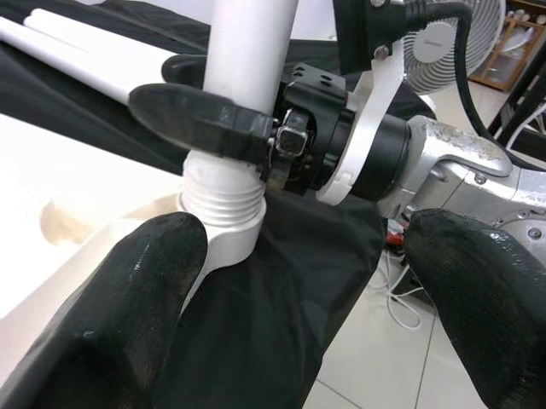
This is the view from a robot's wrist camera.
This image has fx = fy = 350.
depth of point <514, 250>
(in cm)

6.7 centimeters

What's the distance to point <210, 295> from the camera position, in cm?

21.1 centimeters

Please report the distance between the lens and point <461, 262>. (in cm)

7.6 centimeters

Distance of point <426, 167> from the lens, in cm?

16.6 centimeters

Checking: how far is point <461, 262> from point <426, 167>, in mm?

100 millimeters

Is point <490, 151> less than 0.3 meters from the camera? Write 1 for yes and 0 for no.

1

